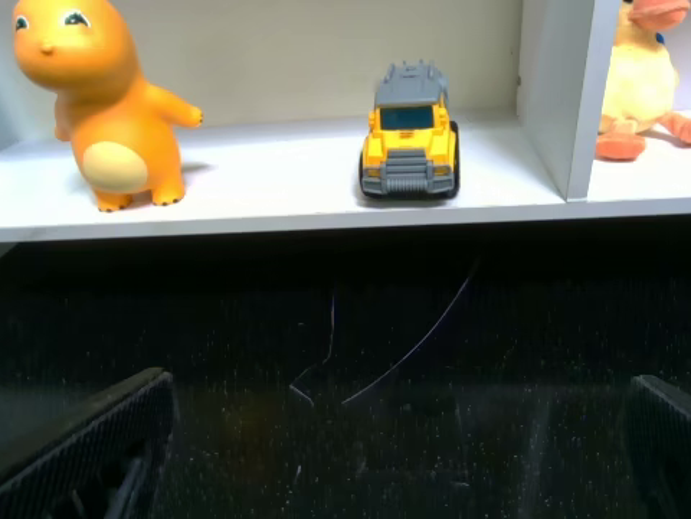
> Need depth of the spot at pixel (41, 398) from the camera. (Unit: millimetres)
about 327 mm
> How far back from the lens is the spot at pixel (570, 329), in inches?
about 13 in
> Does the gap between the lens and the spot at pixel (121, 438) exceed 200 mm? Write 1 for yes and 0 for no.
0
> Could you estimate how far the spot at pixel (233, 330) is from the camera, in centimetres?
about 36 cm
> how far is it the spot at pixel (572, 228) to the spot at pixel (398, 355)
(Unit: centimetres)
about 23 cm
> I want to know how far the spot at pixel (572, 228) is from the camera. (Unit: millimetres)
about 429 mm
